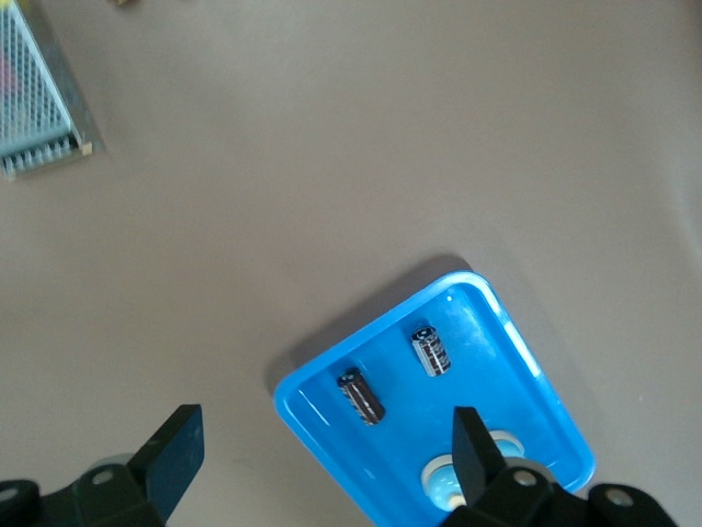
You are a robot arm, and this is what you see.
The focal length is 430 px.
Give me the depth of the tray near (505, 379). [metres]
0.50 metres.
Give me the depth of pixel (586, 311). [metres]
0.48 metres.
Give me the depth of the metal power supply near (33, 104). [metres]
0.36 metres.
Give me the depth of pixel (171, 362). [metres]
0.47 metres.
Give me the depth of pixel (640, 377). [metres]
0.51 metres.
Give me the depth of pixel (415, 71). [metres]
0.40 metres.
